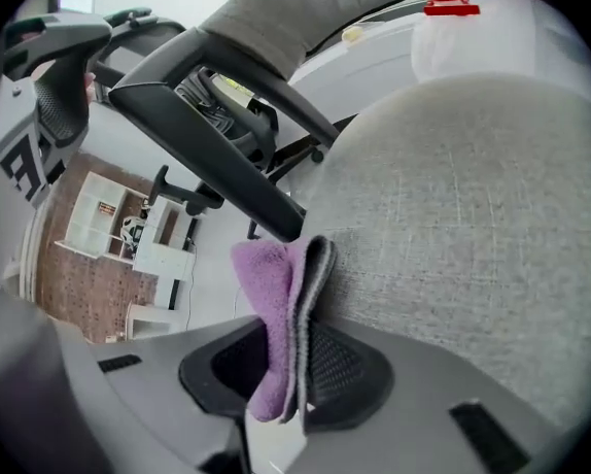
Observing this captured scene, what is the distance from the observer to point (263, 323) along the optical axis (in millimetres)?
90

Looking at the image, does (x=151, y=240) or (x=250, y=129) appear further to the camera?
(x=151, y=240)

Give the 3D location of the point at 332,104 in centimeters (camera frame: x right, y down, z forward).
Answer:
(18.7, -65.6, 62.5)

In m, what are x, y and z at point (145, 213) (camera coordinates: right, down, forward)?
(-2.038, -0.327, 1.580)

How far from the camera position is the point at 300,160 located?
832mm

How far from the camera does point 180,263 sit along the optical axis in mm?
1863

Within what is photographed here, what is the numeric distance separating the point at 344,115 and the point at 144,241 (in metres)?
2.51

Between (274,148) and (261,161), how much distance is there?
0.08 metres

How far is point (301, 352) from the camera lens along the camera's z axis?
8.6cm

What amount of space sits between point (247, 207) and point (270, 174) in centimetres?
80.7

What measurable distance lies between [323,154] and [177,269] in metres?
2.29

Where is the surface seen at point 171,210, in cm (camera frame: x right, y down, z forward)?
(-188.7, -41.0, 194.5)

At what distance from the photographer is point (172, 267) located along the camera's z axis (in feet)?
5.87

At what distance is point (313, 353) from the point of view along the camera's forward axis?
0.09 m

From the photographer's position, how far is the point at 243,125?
468 millimetres

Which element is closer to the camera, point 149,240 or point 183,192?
point 183,192

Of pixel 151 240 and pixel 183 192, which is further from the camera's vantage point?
pixel 151 240

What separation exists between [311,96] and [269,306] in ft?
2.93

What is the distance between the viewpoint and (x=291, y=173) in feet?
3.23

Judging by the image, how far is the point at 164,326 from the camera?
63.72 inches

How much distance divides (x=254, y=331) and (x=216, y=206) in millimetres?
629
